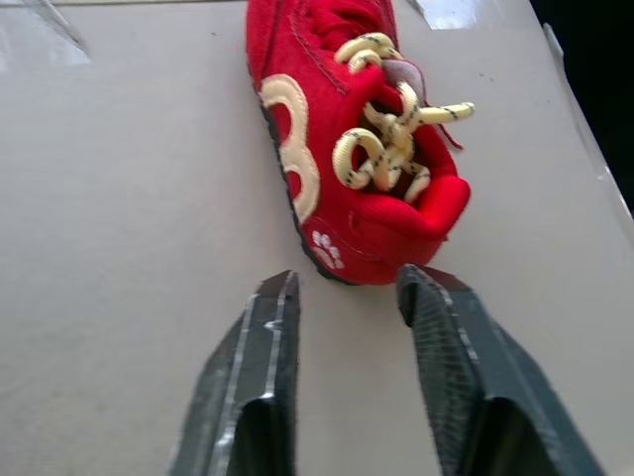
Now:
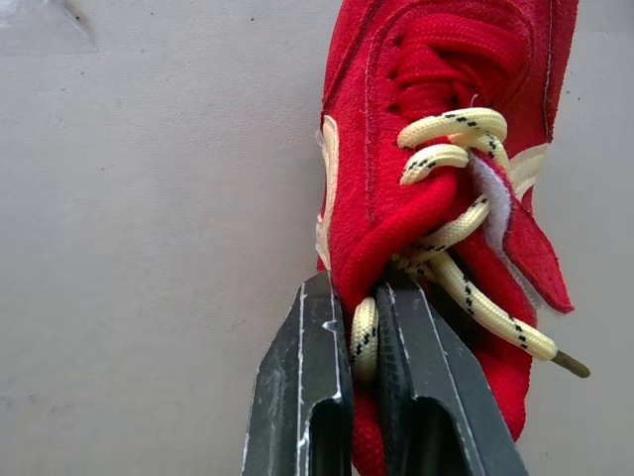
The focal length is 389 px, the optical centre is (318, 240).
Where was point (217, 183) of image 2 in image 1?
[170, 139]
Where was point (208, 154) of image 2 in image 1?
[161, 117]
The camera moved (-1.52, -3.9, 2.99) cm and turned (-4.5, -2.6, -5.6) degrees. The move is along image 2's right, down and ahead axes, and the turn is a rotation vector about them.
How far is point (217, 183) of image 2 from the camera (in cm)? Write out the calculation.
Match in image 1: (170, 139)
Lens distortion: small
Corrected for the turn = (170, 139) rotated by (4.5, 2.6, 5.6) degrees = (199, 94)
Parallax in y = 94 - 183 = -89 px
Pixels from centre = 94 - 240 = -146 px
Depth = (focal length · move down - pixels from centre · move ahead) / parallax = (389 · (-3.9) - (-146) · 2.99) / (-89) = (-1517.1 - (-436.54)) / (-89) = -1080.56 / (-89) = 12.1 cm
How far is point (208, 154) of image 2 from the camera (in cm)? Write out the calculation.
Match in image 1: (161, 117)
Lens distortion: small
Corrected for the turn = (161, 117) rotated by (4.5, 2.6, 5.6) degrees = (191, 71)
Parallax in y = 71 - 154 = -83 px
Pixels from centre = 71 - 240 = -169 px
Depth = (focal length · move down - pixels from centre · move ahead) / parallax = (389 · (-3.9) - (-169) · 2.99) / (-83) = (-1517.1 - (-505.31)) / (-83) = -1011.79 / (-83) = 12.2 cm
